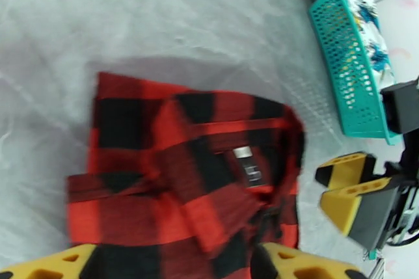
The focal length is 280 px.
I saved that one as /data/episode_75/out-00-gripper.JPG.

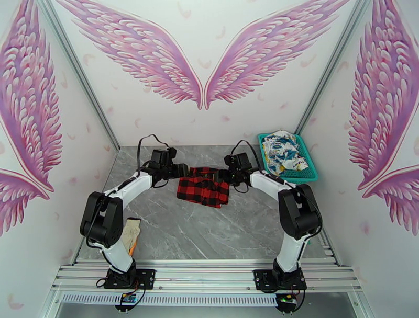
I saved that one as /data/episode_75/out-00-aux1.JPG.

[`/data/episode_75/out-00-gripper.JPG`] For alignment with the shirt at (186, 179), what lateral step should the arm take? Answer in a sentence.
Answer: The left/right gap between the gripper fingers and the shirt at (186, 179) measures 0.3 cm to the right.
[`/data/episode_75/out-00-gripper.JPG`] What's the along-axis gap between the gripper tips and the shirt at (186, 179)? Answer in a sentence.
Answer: The forward offset of the shirt at (186, 179) from the gripper's fingertips along the gripper's pointing direction is 8.6 cm.
